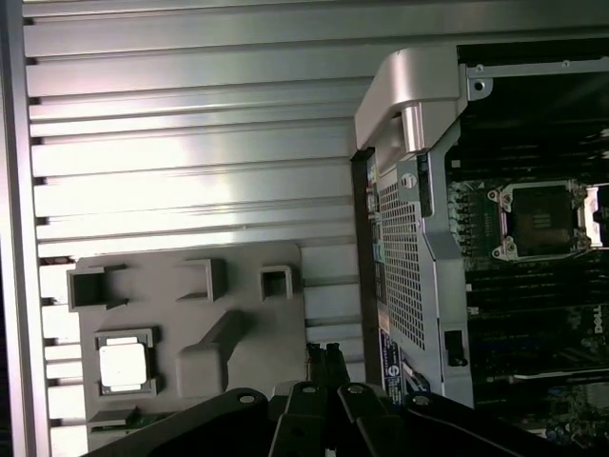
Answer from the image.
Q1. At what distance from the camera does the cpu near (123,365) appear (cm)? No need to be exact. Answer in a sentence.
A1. Measured from the camera, the cpu near (123,365) is 35 centimetres away.

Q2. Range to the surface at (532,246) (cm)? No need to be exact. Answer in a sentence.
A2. The surface at (532,246) sits 36 centimetres from the camera.

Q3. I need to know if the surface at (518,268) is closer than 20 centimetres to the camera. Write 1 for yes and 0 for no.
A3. 0

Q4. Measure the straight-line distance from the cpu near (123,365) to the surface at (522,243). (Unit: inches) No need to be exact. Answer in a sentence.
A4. A straight line from the cpu near (123,365) to the surface at (522,243) would be 16 inches long.

